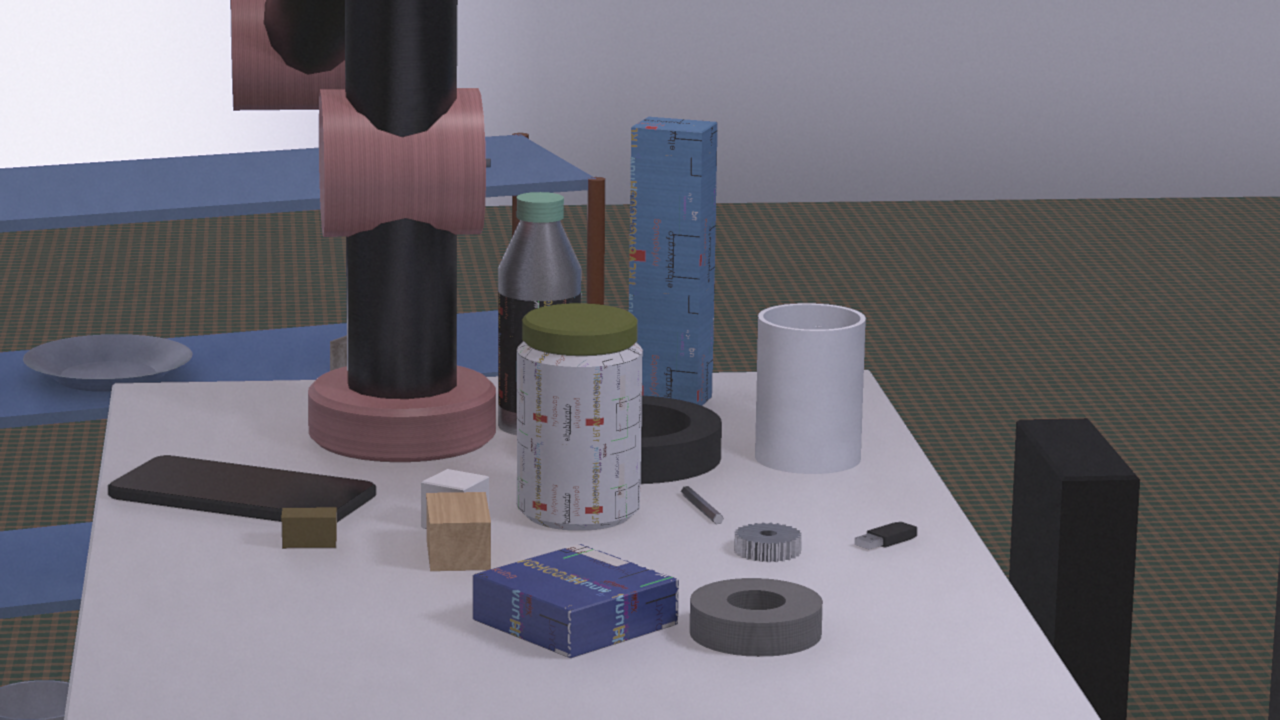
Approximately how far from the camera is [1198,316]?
227.81 inches

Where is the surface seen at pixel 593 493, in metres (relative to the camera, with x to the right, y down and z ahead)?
(-0.027, 0.078, 1.929)

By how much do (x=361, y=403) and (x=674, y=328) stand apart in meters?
0.23

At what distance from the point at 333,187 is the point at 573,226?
436.4 centimetres

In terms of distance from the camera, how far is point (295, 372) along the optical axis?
10.670ft

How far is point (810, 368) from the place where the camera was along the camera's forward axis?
2.04m

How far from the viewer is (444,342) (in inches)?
81.94

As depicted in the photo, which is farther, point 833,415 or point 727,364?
point 727,364

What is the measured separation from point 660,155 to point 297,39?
263mm

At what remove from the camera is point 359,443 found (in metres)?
2.06

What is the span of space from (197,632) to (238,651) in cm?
3.8

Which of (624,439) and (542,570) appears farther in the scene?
(624,439)

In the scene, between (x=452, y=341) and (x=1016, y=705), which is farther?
(x=452, y=341)

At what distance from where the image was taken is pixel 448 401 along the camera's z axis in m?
2.07

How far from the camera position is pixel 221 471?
6.610 ft

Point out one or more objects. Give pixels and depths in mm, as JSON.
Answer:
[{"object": "box", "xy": [575, 600], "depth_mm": 1744}]

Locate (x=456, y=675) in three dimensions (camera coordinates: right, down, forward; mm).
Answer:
(-95, 164, 1711)

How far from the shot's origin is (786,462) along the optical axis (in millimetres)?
2055
